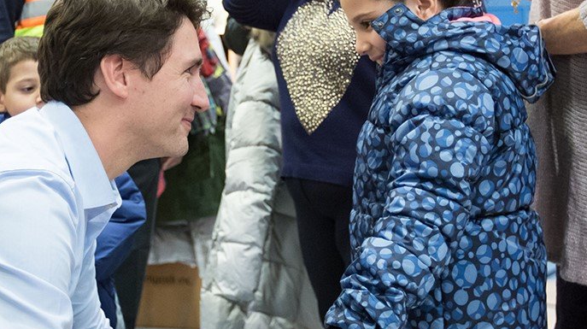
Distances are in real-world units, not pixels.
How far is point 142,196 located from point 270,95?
18.9 inches

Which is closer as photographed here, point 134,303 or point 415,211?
point 415,211

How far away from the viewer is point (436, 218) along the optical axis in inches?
45.6

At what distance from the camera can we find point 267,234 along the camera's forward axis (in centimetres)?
224

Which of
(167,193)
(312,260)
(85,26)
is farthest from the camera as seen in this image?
(167,193)

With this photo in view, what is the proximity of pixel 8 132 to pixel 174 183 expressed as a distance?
2.10 m

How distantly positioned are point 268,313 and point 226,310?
4.7 inches

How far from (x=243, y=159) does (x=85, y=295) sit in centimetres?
111

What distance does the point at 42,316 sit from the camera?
2.78 ft

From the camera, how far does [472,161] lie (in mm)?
1191

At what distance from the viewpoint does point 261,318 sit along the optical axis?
7.34 ft

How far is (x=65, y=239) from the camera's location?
0.89 meters

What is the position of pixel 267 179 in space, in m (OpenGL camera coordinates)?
(-0.07, -0.04, -2.24)

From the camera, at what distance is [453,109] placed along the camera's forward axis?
1.21m

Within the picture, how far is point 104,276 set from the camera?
5.96 ft

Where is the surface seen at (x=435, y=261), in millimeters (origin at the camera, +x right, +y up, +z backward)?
(198, -135, -1161)

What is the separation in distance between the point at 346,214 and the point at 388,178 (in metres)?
0.50

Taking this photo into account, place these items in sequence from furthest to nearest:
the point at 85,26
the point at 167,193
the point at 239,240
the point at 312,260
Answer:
the point at 167,193, the point at 239,240, the point at 312,260, the point at 85,26

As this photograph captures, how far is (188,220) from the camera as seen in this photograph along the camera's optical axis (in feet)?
10.1

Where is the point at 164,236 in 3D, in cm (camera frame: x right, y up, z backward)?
(-51, -28, -324)

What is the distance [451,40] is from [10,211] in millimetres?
748

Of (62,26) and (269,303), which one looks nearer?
(62,26)

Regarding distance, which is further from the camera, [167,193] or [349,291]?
[167,193]
